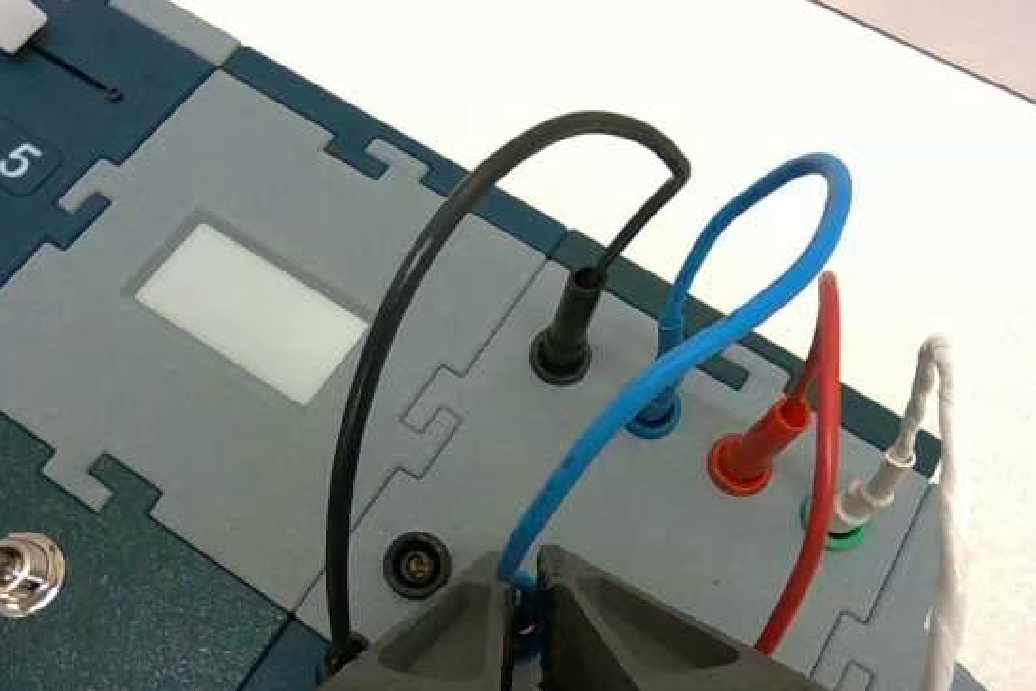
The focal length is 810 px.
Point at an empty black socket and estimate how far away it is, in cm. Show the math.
Position in the image: (416, 562)
Endpoints: (384, 565), (450, 565)
Size in the image = 450 − 384 = 66 px
Physical size ≈ 1.3 cm
Depth = focal length × physical size ÷ size in the image = 810 × 1.3 ÷ 66 = 16.0 cm
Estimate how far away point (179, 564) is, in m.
0.162
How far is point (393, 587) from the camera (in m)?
0.162
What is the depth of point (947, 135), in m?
0.313
